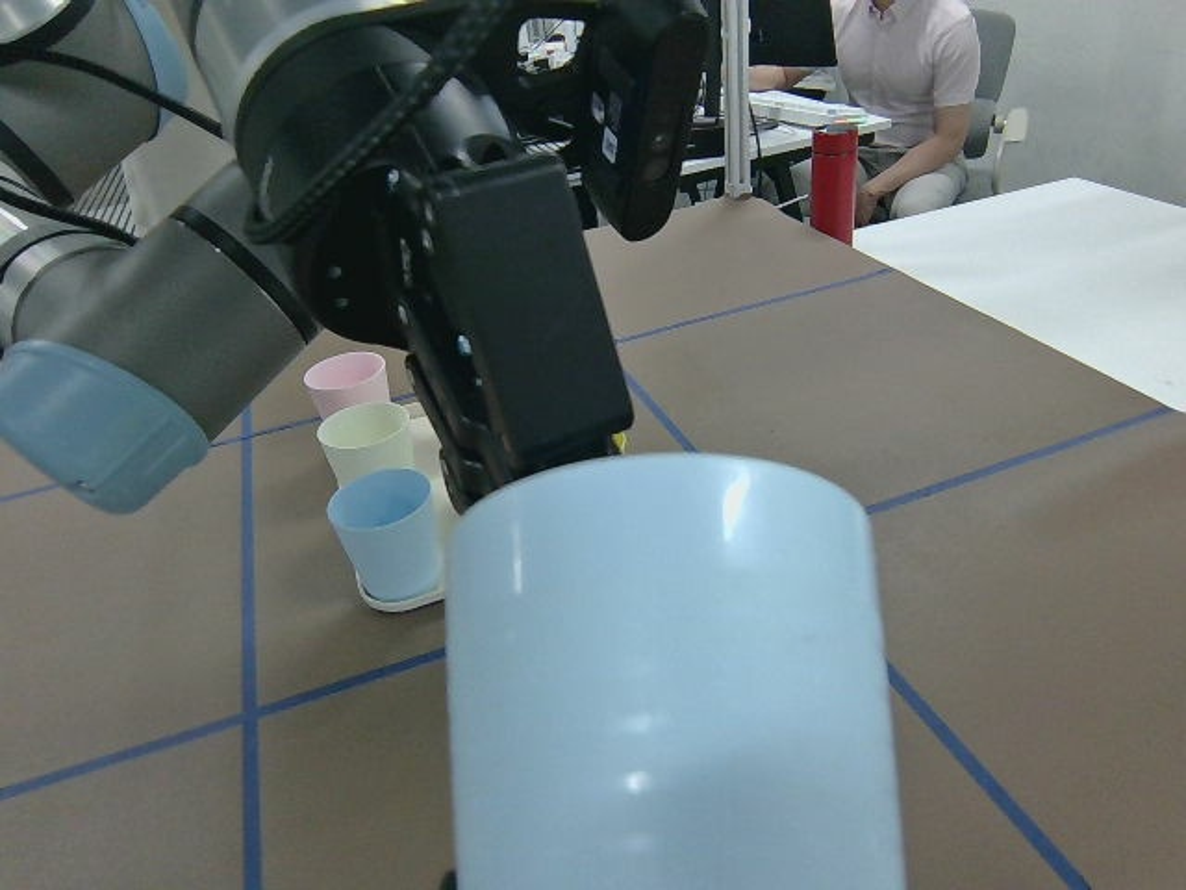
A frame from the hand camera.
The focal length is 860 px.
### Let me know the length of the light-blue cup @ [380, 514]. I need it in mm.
104 mm

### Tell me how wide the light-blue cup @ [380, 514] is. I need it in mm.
65 mm

